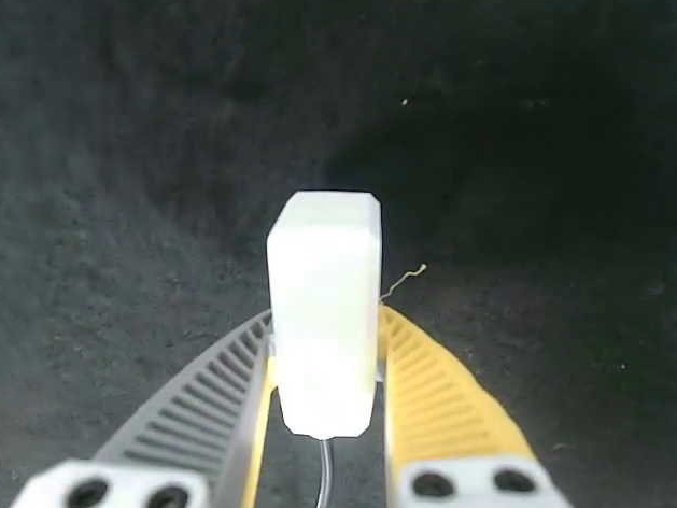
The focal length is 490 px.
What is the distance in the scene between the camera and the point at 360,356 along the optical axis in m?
0.10

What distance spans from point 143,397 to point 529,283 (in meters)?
0.13

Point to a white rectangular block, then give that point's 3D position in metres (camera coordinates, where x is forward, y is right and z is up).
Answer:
(324, 297), at (0.099, -0.003, -0.009)

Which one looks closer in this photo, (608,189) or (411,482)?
(411,482)

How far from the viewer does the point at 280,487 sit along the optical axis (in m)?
0.18

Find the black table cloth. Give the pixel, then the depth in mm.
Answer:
(124, 156), 129 mm

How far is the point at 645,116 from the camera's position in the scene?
122 mm

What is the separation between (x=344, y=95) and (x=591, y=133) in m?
0.06

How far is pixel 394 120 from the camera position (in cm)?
12.4

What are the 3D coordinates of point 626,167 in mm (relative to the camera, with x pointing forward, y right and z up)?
(127, 74, 22)

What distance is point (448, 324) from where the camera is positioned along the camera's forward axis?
0.485 feet

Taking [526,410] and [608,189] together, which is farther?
[526,410]

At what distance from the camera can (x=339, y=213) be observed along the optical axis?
0.329 feet

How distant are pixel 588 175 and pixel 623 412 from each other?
0.267 ft

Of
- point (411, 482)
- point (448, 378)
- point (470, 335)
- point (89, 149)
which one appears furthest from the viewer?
point (470, 335)

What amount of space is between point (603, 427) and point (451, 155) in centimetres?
10.5

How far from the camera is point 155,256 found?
0.14 meters

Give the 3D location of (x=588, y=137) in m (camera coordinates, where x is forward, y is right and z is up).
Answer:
(0.124, 0.062, 0.029)

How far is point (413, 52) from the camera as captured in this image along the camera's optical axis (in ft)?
0.38
